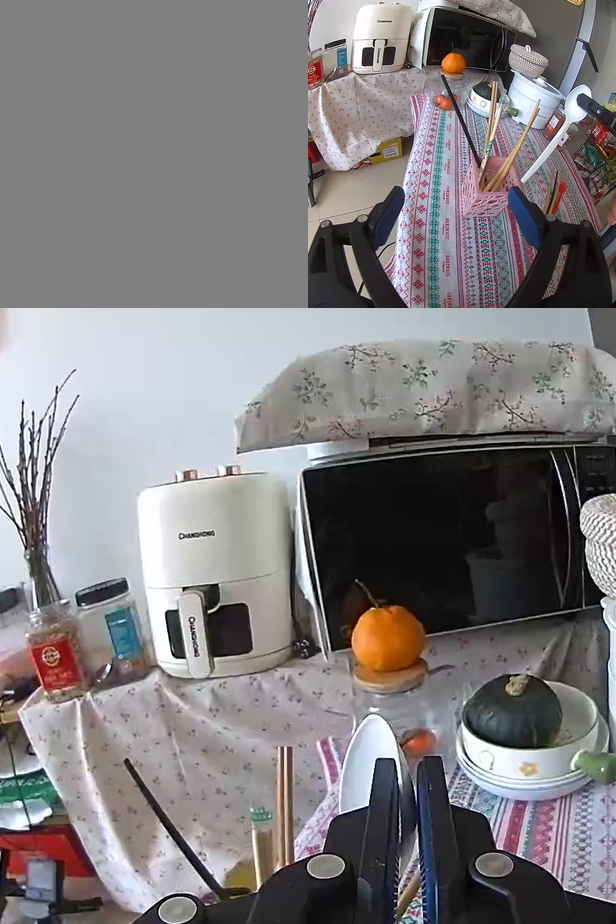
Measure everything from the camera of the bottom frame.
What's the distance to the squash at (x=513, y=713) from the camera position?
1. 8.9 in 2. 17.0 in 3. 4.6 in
2
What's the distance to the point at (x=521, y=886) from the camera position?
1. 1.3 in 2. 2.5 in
2
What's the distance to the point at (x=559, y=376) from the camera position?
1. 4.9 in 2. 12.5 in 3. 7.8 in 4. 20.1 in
4
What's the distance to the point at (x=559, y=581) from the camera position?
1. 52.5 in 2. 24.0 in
2
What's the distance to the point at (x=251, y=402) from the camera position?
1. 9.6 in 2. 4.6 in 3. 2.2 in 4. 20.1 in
4
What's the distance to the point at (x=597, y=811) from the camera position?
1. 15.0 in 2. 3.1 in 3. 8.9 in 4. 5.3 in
1
